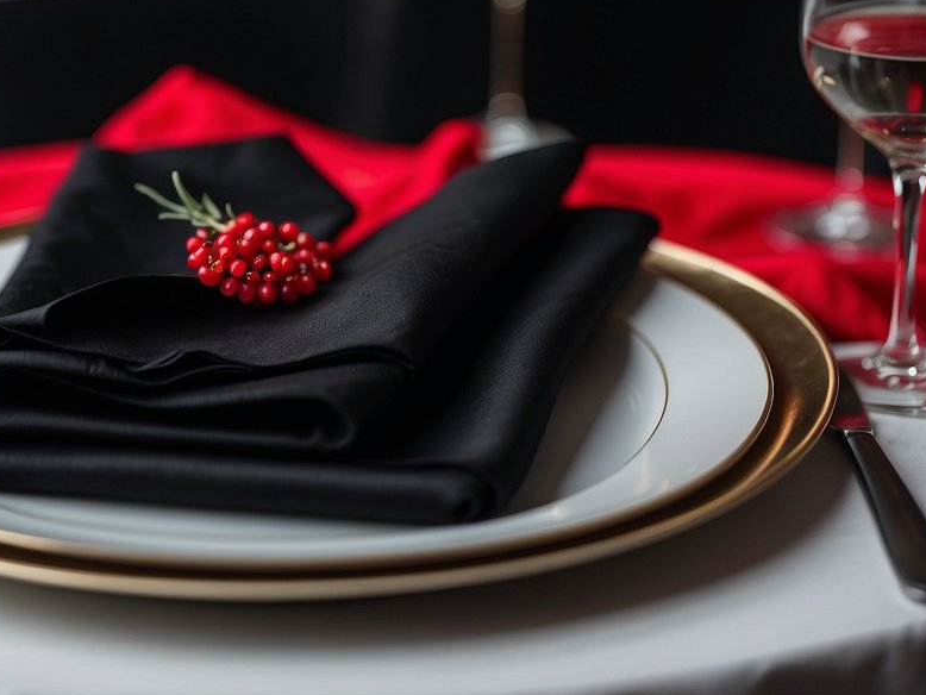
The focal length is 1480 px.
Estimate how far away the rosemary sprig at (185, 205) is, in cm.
74.4
